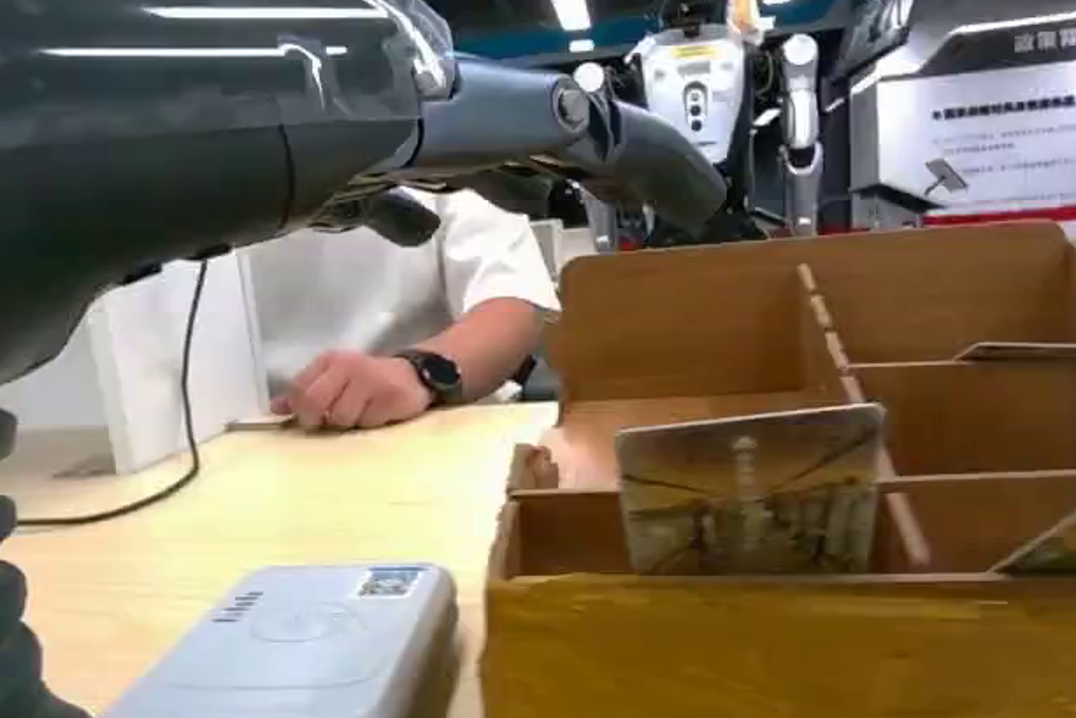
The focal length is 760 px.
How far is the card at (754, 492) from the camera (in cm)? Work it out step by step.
Real size: about 5.5 cm
Edges: (620, 498), (878, 487)
Size in the image = sqrt((878 - 620)^2 + (498 - 487)^2) = 258 px
Depth = focal length * real size / size in the image = 760 * 5.5 / 258 = 16.2 cm
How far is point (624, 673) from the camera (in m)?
0.171
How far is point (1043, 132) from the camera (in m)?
6.033
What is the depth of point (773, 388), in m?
0.308
